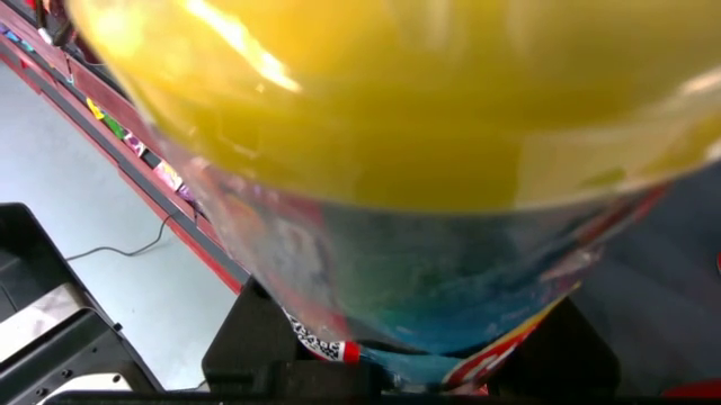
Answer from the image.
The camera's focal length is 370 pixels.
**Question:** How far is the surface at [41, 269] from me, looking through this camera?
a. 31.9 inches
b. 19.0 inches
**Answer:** b. 19.0 inches

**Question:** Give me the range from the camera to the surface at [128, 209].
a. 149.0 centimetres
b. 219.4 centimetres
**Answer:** a. 149.0 centimetres

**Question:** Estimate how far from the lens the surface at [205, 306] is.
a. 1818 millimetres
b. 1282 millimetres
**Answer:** b. 1282 millimetres

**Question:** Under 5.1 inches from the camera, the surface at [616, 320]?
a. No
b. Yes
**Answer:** a. No

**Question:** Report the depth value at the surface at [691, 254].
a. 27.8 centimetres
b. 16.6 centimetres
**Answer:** a. 27.8 centimetres

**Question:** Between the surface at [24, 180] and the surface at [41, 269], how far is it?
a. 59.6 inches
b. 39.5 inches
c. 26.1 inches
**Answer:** a. 59.6 inches

